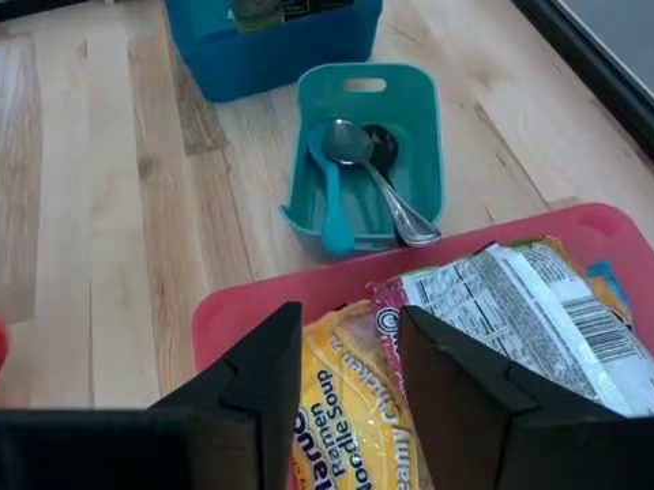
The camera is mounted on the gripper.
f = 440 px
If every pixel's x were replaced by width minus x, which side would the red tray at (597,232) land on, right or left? left
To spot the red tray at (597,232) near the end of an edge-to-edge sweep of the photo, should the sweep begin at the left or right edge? left
